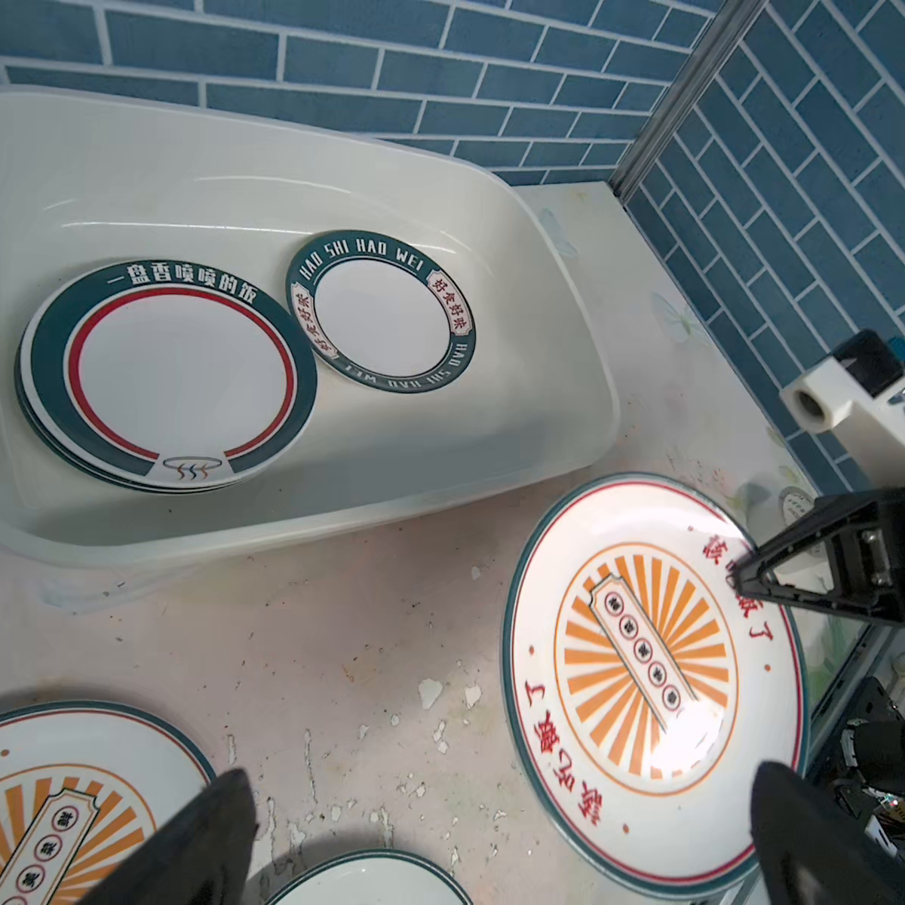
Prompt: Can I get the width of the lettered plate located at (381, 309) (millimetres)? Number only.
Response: 180

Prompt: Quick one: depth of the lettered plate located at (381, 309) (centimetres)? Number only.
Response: 49.6

